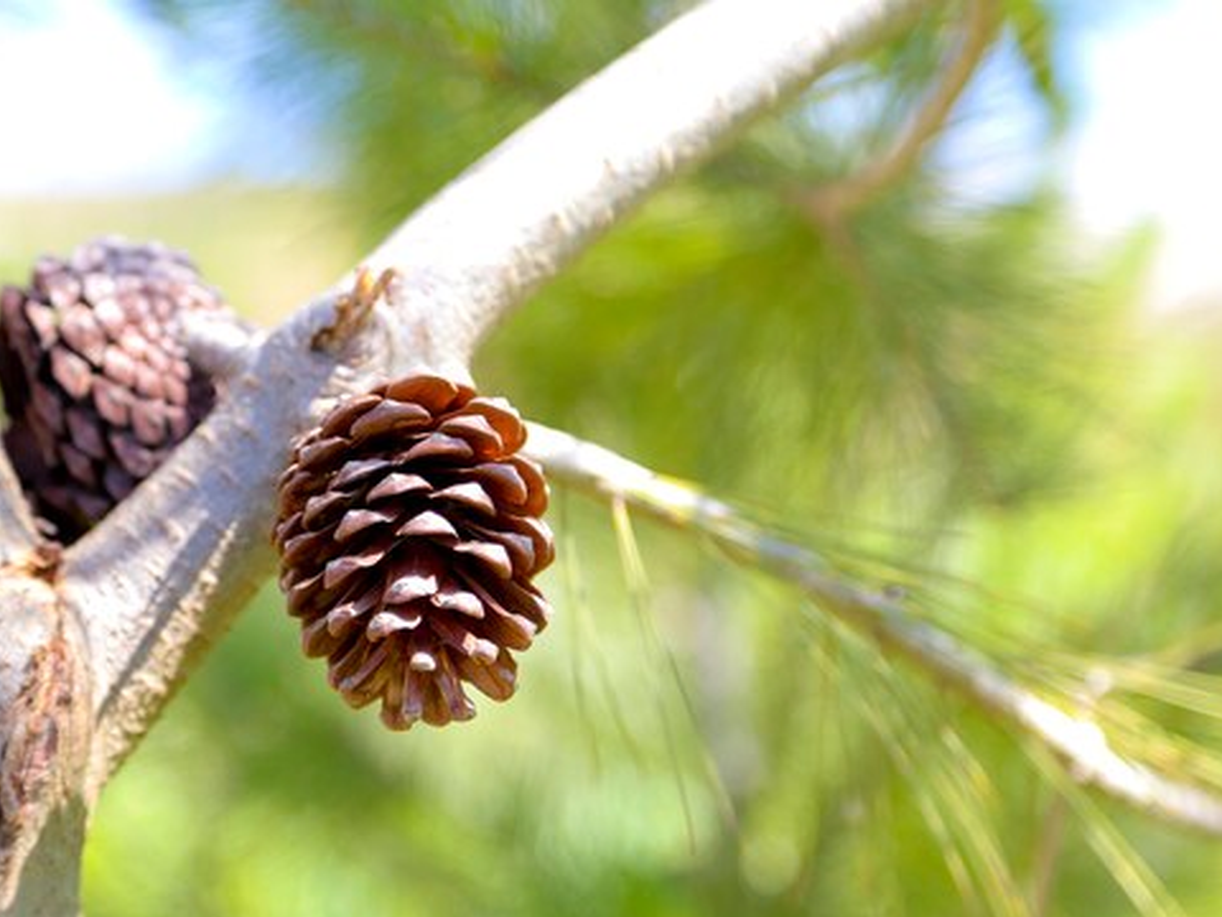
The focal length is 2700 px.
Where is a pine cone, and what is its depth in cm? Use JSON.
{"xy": [416, 548], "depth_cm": 57.0}
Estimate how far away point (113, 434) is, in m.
0.67
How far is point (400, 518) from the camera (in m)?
0.57
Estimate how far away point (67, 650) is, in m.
0.60
